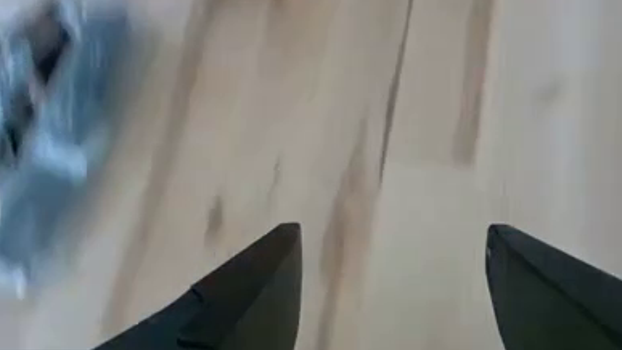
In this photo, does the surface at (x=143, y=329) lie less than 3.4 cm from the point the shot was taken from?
nope
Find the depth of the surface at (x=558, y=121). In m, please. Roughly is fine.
0.24 m
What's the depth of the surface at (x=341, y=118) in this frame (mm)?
274 mm
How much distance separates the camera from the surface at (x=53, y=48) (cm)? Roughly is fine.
29 cm
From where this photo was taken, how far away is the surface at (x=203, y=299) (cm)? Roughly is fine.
7 cm
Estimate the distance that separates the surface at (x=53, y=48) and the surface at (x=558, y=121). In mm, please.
269 mm
